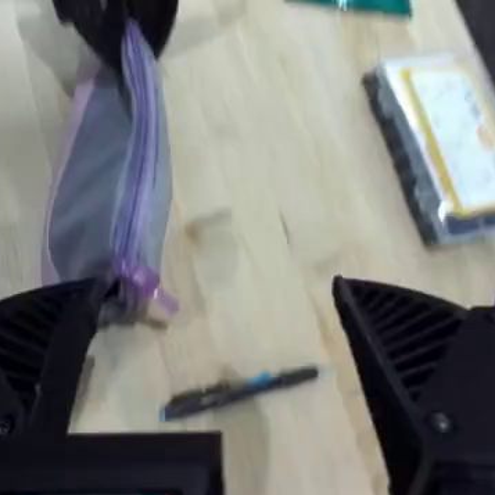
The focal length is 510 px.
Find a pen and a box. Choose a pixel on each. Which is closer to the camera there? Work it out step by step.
Pen: pixel (237, 393), depth ~ 38.6 cm
Box: pixel (444, 139), depth ~ 48.5 cm
Compare the depths: 38.6 < 48.5
Closer: pen
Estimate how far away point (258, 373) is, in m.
0.401
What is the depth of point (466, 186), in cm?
47.6
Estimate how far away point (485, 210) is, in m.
0.474
